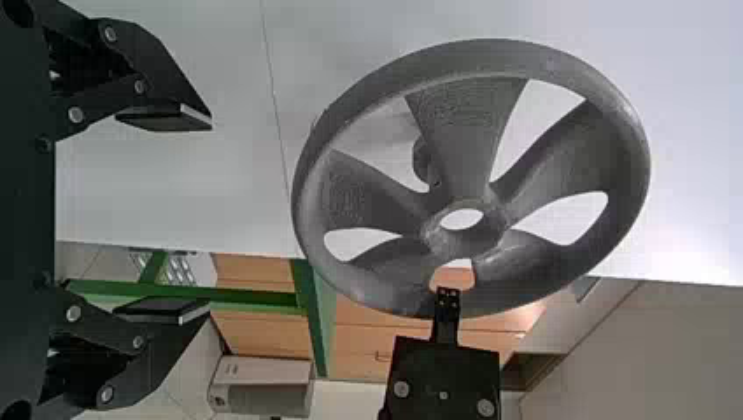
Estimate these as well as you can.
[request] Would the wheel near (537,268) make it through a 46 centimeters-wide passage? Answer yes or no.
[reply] Yes.
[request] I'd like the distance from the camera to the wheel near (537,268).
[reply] Approx. 39.3 centimeters.
